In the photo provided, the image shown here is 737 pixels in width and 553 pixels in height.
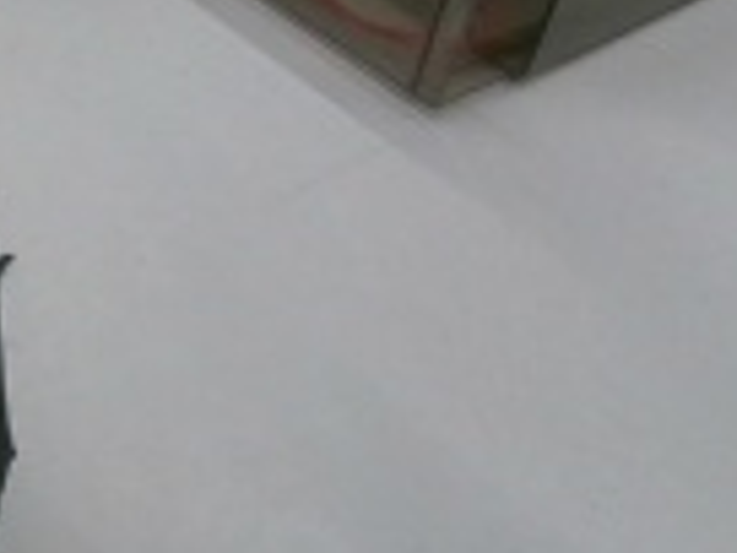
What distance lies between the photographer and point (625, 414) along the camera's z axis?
0.20 m

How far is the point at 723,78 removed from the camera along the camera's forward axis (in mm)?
299

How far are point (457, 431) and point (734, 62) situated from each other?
0.543 ft

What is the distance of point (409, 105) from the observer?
25.0cm

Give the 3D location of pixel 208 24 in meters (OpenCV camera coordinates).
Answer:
(-0.035, -0.055, 0.255)

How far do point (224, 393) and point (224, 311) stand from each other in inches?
0.70

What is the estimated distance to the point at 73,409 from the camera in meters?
0.17

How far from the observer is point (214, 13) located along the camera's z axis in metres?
0.26

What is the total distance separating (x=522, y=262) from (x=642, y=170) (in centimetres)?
5.1

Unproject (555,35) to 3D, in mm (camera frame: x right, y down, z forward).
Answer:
(41, -54, 268)

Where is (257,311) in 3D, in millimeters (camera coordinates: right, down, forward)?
(-19, 6, 192)

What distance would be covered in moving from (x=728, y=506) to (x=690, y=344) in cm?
3.7

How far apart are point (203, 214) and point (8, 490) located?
6.9 centimetres

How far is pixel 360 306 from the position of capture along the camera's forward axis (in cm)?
20.0

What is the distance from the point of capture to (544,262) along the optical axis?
22.2 centimetres

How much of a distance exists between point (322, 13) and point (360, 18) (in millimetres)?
10

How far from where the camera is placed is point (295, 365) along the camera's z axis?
0.19 meters

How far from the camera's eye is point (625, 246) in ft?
0.76
